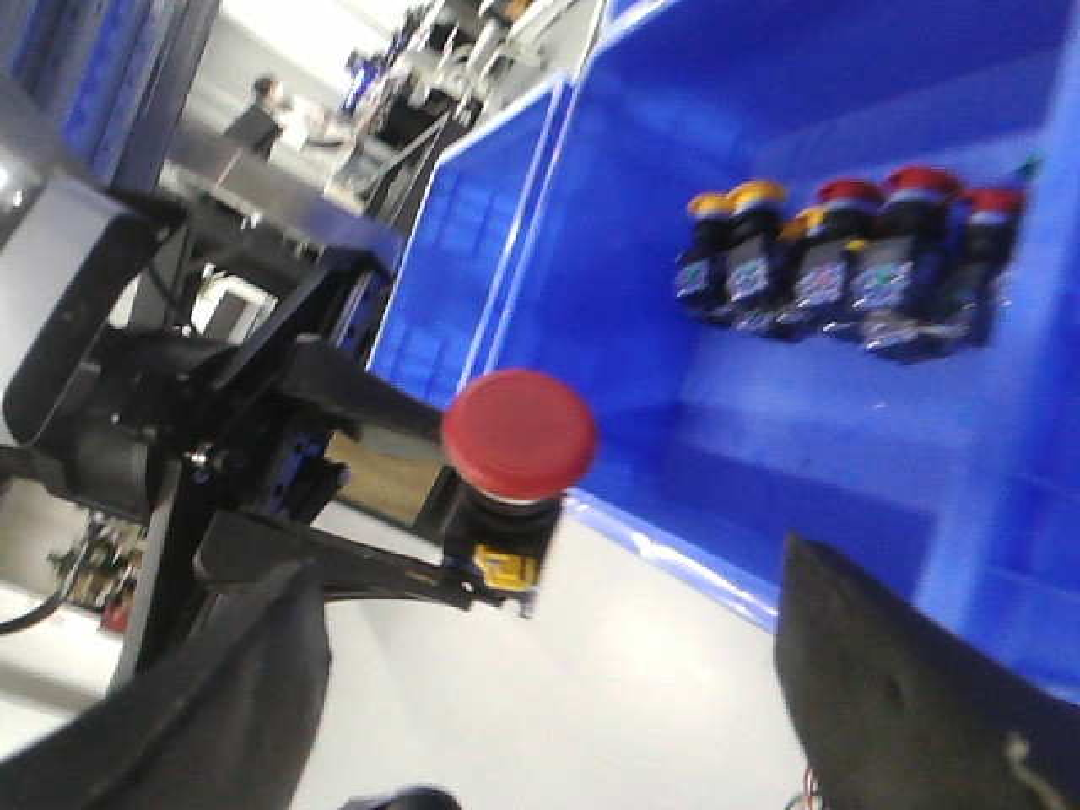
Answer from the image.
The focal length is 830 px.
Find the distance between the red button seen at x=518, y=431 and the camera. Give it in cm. Estimated at 20.4 cm.
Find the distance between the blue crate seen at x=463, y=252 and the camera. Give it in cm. Estimated at 105.3 cm.
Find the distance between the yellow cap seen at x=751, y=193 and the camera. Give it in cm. Estimated at 54.0 cm.
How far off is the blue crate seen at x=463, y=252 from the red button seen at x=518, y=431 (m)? About 0.873 m apart.
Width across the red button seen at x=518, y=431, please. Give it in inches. Just about 1.5 in.
